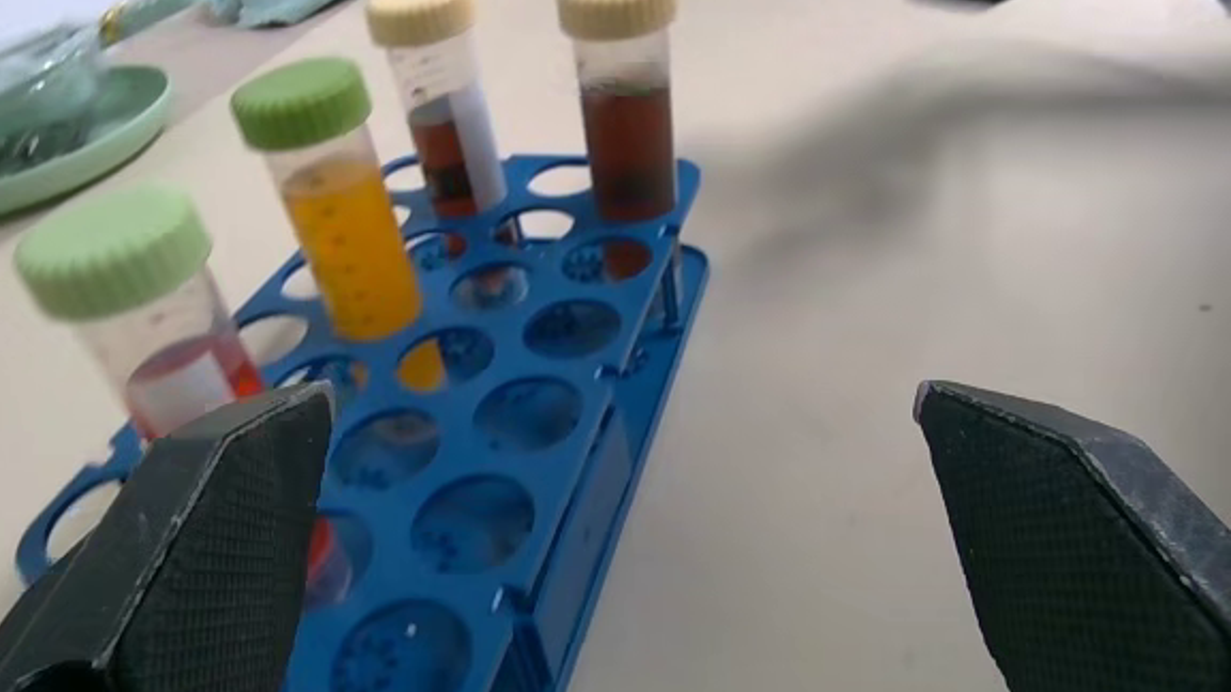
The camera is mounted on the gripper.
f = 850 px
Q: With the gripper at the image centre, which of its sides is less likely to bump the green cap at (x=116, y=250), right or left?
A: right
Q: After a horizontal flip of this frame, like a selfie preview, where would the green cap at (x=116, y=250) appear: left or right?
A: right
